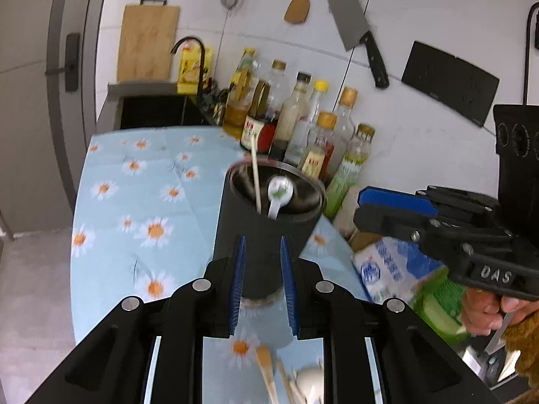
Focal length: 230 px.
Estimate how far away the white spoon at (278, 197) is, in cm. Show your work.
True size ≈ 3.0 cm
Endpoints: (267, 197), (291, 197)
Apparent size = 291 − 267 = 24 px
Distance from the camera = focal length × true size / apparent size = 230 × 3.0 / 24 = 28.8 cm
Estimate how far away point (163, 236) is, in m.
0.339
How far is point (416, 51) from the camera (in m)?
0.296
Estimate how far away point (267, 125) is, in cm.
58.0
